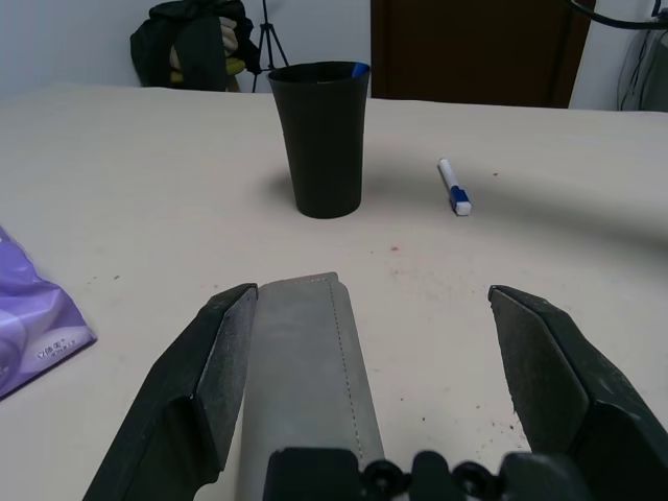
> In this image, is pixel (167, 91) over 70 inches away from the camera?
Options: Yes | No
No
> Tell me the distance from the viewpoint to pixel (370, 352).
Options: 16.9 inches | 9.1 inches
9.1 inches
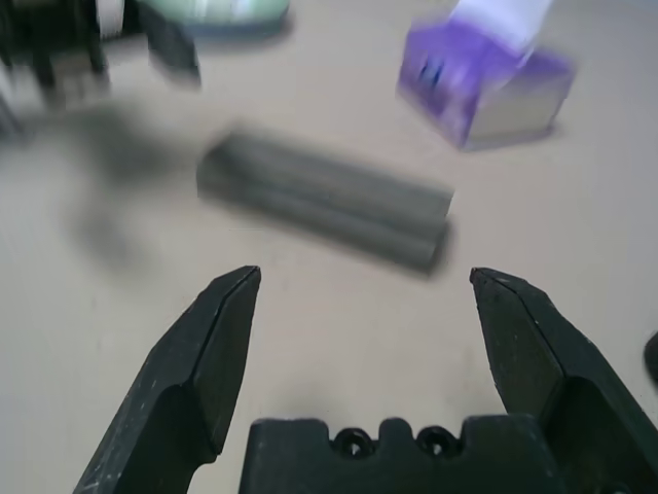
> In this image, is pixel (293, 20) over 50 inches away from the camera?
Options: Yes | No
No
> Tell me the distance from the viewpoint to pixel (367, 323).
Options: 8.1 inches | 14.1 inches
8.1 inches
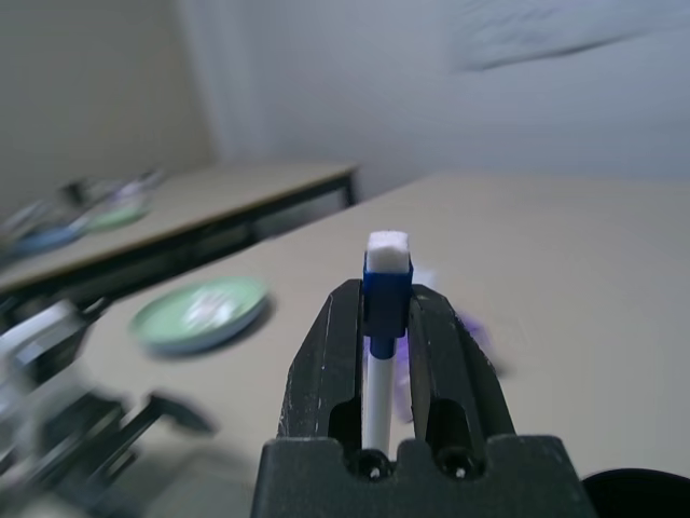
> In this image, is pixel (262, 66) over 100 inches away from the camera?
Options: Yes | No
No
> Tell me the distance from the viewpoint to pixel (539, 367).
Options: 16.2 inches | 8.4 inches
16.2 inches
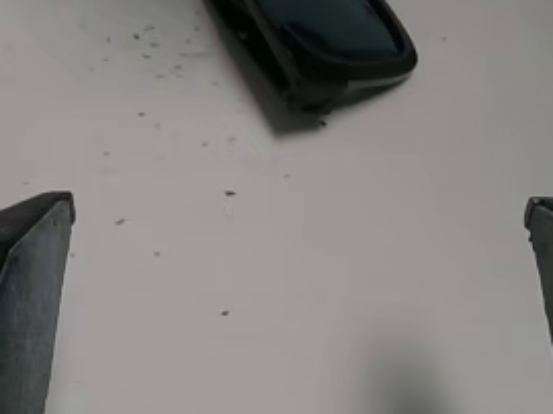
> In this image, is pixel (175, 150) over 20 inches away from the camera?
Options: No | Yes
No
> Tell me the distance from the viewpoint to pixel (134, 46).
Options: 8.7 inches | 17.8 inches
8.7 inches
